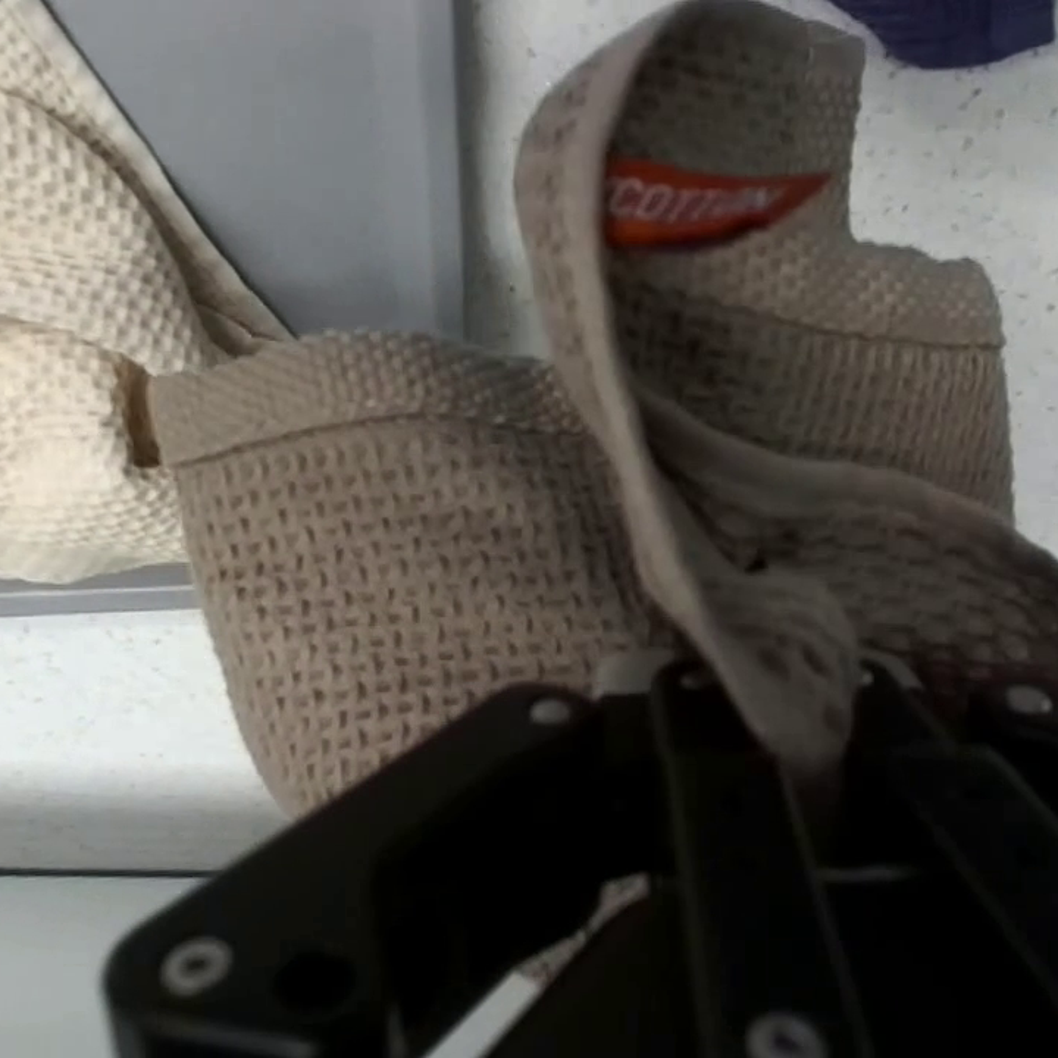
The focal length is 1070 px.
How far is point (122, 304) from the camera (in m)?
0.266
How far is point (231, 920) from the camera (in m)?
0.088
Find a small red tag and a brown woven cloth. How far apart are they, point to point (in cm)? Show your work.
Small red tag: at (676, 207), depth ≈ 15.5 cm
Brown woven cloth: at (473, 516), depth ≈ 15.4 cm
Gap in the image plane ≈ 5.3 cm
Depth gap = 15.5 − 15.4 = 0.1 cm
Distance = √(gap in the image plane² + depth gap²) = √(5.3² + 0.1²) = 5.3 cm
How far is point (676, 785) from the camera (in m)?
0.098
